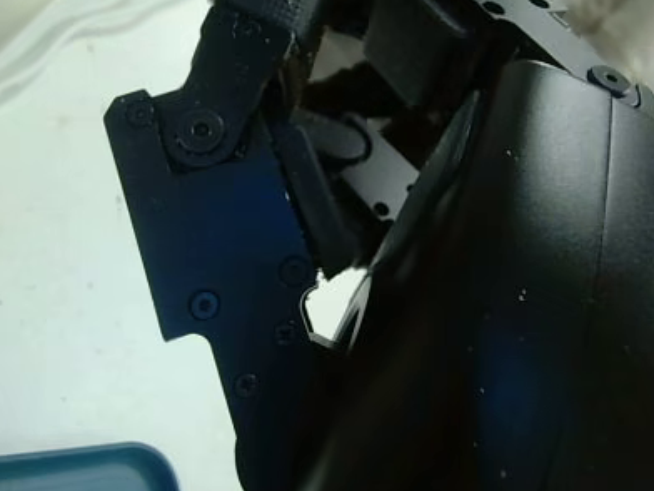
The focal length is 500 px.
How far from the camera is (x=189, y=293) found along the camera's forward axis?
7.4 cm

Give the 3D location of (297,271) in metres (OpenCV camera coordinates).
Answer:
(-0.004, 0.004, 0.076)

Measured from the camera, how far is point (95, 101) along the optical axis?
341mm

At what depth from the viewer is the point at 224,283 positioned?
75 millimetres

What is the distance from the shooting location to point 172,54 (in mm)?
423

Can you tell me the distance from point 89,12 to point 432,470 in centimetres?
40.2

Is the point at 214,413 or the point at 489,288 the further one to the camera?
the point at 214,413

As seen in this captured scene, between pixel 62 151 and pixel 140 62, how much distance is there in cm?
11.8

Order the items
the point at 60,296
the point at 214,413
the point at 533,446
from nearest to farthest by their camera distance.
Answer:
the point at 533,446 → the point at 60,296 → the point at 214,413

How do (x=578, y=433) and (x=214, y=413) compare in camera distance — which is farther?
(x=214, y=413)

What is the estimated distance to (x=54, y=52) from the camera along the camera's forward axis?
0.321 meters

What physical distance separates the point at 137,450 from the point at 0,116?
197 millimetres

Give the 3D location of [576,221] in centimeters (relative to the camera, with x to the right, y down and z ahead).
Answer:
(3.2, -0.3, 6.3)

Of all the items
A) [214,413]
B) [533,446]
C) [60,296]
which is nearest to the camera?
[533,446]

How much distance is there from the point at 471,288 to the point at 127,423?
28.7cm

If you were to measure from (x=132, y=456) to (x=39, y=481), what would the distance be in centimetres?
5.0

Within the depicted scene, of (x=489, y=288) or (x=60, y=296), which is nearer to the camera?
(x=489, y=288)

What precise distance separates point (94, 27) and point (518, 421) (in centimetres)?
39.9

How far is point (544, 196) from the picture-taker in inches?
2.50

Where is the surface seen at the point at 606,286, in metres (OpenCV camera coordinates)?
(0.034, 0.005, 0.061)

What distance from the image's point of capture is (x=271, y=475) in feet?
0.244

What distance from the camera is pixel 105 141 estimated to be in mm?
340

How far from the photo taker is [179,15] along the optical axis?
0.441m
